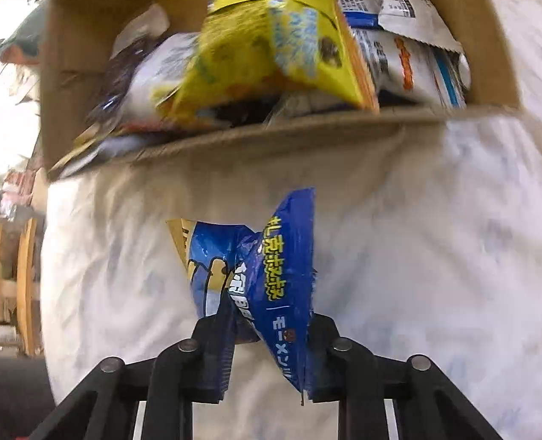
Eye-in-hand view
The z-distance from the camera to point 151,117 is 13.8 cm.
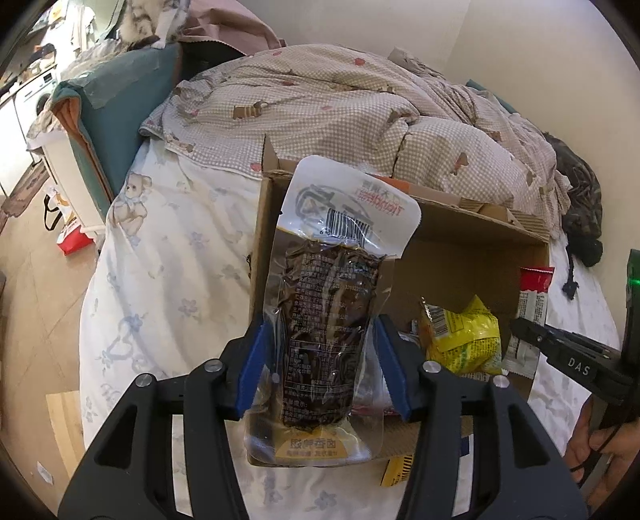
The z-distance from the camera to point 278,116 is 41.1 cm.
